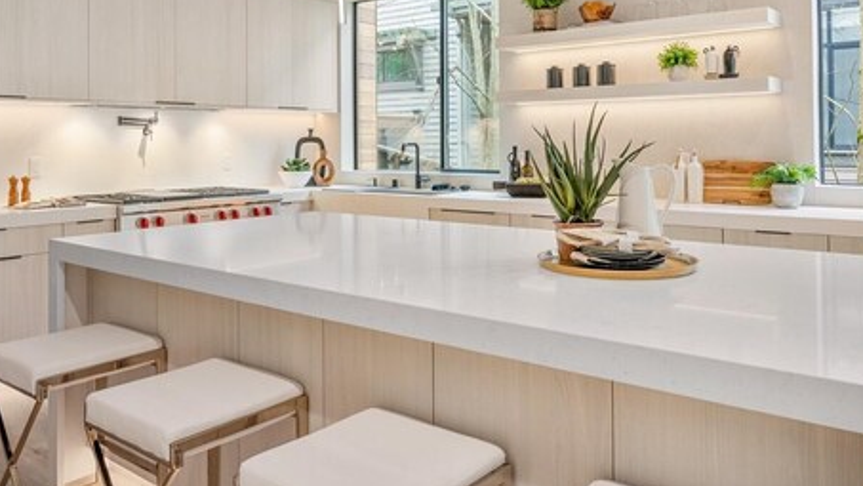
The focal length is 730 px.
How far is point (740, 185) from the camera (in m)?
3.94
